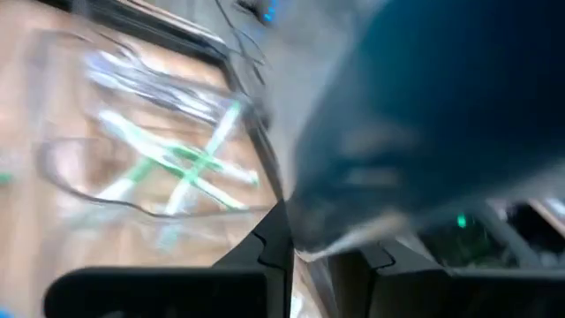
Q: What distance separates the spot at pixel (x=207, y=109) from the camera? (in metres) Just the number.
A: 0.450
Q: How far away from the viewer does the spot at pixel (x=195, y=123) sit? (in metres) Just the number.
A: 0.419
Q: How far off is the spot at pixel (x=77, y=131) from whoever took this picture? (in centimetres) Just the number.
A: 29.6
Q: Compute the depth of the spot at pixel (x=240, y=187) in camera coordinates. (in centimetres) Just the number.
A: 37.6
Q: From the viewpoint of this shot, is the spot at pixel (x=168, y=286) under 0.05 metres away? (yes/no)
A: yes
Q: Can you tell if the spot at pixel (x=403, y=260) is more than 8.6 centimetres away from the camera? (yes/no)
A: no
